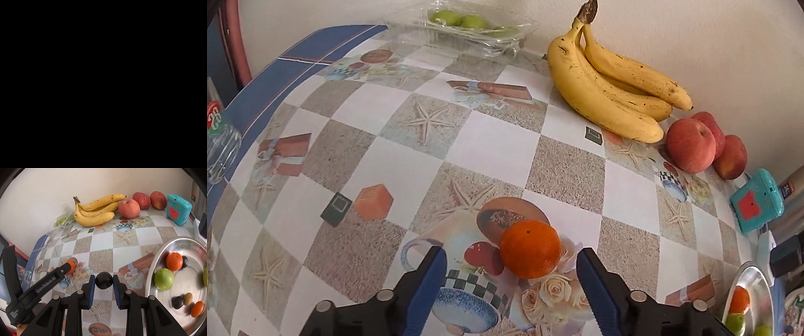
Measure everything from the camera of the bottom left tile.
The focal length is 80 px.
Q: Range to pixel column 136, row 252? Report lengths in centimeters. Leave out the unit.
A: 17.3
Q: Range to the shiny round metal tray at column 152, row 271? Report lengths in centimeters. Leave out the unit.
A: 11.2
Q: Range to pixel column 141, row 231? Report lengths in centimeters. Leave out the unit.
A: 19.5
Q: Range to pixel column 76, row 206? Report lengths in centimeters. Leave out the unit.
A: 27.3
